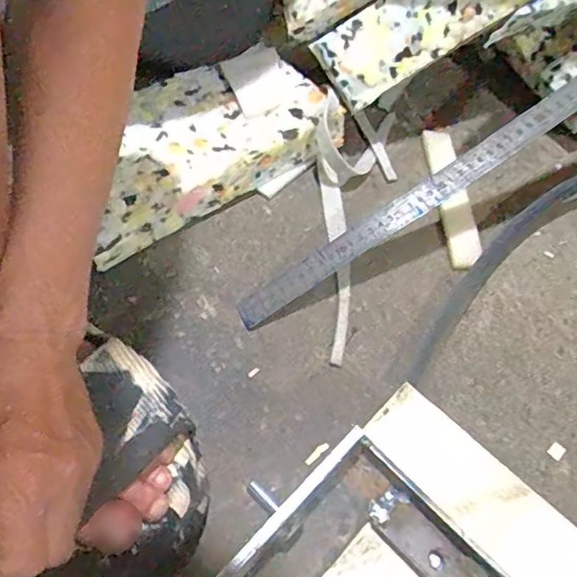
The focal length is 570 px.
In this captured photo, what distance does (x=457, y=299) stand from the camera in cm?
51.2

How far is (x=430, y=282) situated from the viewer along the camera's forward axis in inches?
20.57

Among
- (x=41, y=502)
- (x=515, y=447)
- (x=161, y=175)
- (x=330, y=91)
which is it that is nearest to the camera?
(x=41, y=502)

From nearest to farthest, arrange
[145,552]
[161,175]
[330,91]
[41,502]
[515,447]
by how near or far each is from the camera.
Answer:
1. [41,502]
2. [145,552]
3. [515,447]
4. [161,175]
5. [330,91]

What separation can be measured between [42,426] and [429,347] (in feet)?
1.018

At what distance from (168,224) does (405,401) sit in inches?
10.59

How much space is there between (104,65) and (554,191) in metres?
0.466

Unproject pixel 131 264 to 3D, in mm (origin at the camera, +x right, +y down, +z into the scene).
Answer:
(-139, -21, 507)

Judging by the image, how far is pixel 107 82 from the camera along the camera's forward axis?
314 mm

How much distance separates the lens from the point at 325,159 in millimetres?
565

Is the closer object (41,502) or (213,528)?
(41,502)

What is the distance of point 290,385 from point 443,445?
0.445 feet

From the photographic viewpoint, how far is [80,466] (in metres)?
0.303

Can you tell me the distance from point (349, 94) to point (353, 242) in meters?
0.162

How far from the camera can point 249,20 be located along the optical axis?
589mm

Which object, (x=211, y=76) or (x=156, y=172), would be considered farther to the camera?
(x=211, y=76)

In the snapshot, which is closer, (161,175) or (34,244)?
(34,244)

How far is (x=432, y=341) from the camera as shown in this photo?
1.591 ft

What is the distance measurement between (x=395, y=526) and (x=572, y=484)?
18.6cm

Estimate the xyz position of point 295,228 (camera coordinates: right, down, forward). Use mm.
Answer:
(7, -57, 545)

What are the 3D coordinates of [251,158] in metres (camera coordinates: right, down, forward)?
(-0.034, -0.120, 0.527)

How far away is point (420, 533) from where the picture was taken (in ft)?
1.059

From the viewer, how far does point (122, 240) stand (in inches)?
19.49
